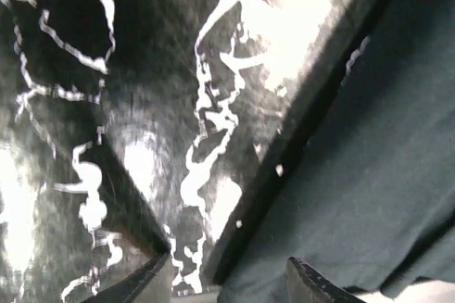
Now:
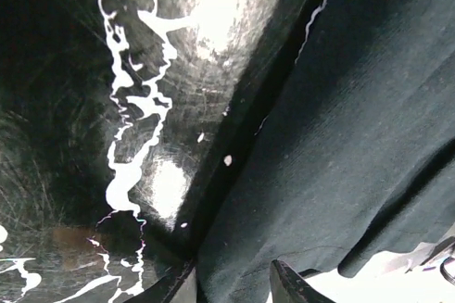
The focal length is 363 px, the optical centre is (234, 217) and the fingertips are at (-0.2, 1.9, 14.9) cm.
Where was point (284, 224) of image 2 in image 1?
[327, 232]
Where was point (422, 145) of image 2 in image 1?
out of view
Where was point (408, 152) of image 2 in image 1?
[448, 175]
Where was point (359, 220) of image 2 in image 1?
[400, 240]
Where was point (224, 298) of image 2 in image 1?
[263, 294]
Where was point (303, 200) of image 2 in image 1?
[345, 210]
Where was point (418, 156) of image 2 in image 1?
out of view
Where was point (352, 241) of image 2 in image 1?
[394, 261]
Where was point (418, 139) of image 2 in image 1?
out of view
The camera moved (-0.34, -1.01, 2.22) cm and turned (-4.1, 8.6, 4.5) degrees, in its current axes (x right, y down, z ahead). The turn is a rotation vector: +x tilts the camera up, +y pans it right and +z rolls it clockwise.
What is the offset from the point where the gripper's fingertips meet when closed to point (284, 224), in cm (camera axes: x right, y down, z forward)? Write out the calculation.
Same point in image 1: (327, 232)
Lens distortion: small
Corrected for the turn = (327, 232) rotated by (4.1, -8.6, -4.5) degrees = (271, 201)
Disparity in y = 201 − 224 = -23 px
Pixels from centre = 201 − 217 = -16 px
Depth = (focal length × move down − pixels from centre × move ahead) ÷ disparity = (363 × (-1.01) − (-16) × 2.22) ÷ (-23) = (-366.63 − (-35.52)) ÷ (-23) = -331.11 ÷ (-23) = 14.4 cm
Right of the camera = (x − centre x) × depth ÷ focal length = (284 − 234) × 14.4 ÷ 363 = 2.0 cm
Down from the camera = (y − centre y) × depth ÷ focal length = (224 − 217) × 14.4 ÷ 363 = 0.3 cm
Offset = (right, down, depth) − fingertips = (2.0, 0.3, 14.4) − (-0.2, 1.9, 14.9) = (2.2, -1.6, -0.5) cm
Between the fingers? maybe
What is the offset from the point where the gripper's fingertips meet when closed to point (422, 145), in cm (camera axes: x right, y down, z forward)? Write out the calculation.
Same point in image 1: out of view, so can't triangulate
Depth ≈ 14.5 cm
Right of the camera = (x − centre x) × depth ÷ focal length = (422 − 234) × 14.5 ÷ 363 = 7.5 cm
Down from the camera = (y − centre y) × depth ÷ focal length = (145 − 217) × 14.5 ÷ 363 = -2.9 cm
Offset = (right, down, depth) − fingertips = (7.5, -2.9, 14.5) − (-0.2, 1.9, 14.9) = (7.7, -4.8, -0.4) cm
Between the fingers? no
